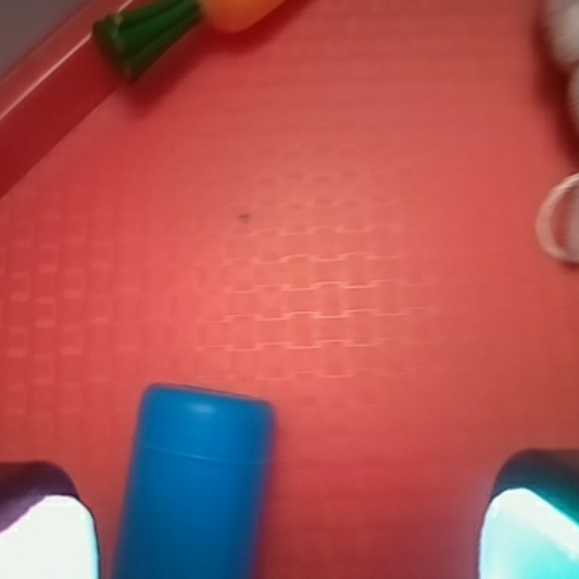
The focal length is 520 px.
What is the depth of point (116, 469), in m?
0.145
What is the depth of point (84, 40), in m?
0.151
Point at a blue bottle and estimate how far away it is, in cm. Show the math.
Position in the image: (203, 442)
Opposite edges: (121, 531), (256, 551)
Size in pixels = sqrt((256 - 121)^2 + (551 - 531)^2) = 136 px
Actual size: about 3.1 cm
Depth = focal length * actual size / size in pixels = 520 * 3.1 / 136 = 11.9 cm
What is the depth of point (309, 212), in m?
0.155
